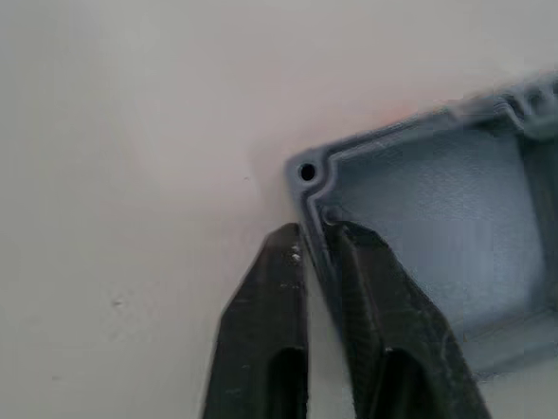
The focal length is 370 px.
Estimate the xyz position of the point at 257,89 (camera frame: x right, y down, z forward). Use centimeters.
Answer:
(-0.6, -3.1, 9.6)

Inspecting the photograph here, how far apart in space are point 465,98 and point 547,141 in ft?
0.08

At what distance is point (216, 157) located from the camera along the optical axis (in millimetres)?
97

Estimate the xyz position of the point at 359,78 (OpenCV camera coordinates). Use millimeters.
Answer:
(20, -33, 94)

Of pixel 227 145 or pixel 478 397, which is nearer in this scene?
pixel 478 397

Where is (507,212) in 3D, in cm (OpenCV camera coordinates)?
(6.1, 0.1, 9.8)

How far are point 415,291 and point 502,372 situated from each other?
0.05 meters

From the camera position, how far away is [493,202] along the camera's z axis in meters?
0.10

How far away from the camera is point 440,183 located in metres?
0.10

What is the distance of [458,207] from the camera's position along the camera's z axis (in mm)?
98

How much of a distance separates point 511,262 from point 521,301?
0.037 ft

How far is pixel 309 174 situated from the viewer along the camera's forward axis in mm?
94

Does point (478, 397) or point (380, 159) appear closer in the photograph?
point (478, 397)

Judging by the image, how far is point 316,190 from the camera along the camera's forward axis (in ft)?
0.30

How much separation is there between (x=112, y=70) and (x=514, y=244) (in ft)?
0.38

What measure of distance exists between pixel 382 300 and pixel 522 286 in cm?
6.0

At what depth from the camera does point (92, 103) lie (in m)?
0.10

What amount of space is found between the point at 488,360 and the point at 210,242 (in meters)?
0.08

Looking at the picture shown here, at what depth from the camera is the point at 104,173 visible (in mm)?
96

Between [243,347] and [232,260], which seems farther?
[232,260]

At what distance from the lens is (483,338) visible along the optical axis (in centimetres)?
9.8
